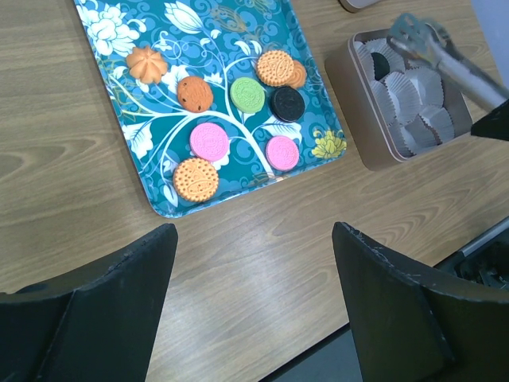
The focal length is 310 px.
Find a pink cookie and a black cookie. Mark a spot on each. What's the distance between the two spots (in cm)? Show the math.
Pink cookie: pixel (209, 142), depth ≈ 34.8 cm
Black cookie: pixel (287, 101), depth ≈ 39.5 cm
Gap in the image plane ≈ 11.0 cm
Depth gap = 39.5 − 34.8 = 4.7 cm
Total distance = √(gap in the image plane² + depth gap²) = √(11.0² + 4.7²) = 12.0 cm
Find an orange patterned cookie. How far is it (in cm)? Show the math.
Position in the image: (195, 177)
Edges: (173, 179), (218, 179)
Apparent span = 218 − 173 = 45 px
True span ≈ 4.7 cm
Depth = focal length × true span / apparent span = 310 × 4.7 / 45 = 32.4 cm
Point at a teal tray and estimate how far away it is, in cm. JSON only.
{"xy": [212, 40], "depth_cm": 38.1}
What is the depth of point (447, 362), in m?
0.065
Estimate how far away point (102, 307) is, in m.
0.080
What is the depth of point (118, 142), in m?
0.320
